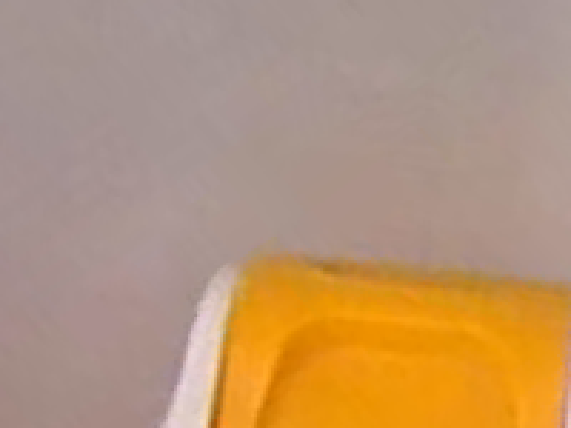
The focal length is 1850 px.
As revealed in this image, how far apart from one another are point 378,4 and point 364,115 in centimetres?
8.1

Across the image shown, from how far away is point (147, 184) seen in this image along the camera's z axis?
1042 millimetres

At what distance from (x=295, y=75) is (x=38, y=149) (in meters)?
0.147

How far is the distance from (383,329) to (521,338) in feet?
0.200

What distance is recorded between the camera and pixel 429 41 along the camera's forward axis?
38.85 inches

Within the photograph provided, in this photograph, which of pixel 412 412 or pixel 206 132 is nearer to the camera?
pixel 412 412

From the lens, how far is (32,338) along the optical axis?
111.7 cm

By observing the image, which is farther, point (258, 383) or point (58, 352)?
point (58, 352)

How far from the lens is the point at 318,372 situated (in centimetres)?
83.3

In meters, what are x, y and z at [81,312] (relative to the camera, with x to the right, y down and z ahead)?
(-0.122, 0.059, 1.104)

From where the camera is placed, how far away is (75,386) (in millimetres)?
1142

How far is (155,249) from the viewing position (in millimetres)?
1081

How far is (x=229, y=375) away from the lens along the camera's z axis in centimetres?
82.7

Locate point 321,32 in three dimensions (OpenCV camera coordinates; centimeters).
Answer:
(1.9, -9.7, 99.5)

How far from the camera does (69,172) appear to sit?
1.031 m

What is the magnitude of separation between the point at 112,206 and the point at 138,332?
10.7 centimetres

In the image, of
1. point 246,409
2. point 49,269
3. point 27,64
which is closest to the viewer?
point 246,409

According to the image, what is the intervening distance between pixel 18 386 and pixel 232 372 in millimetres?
356

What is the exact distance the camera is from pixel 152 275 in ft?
3.588

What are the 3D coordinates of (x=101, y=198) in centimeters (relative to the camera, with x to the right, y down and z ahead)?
(-10.5, -0.9, 104.8)

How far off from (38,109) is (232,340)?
23.2cm

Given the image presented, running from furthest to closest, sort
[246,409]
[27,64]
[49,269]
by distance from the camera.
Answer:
[49,269], [27,64], [246,409]

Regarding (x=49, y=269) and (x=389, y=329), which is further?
(x=49, y=269)
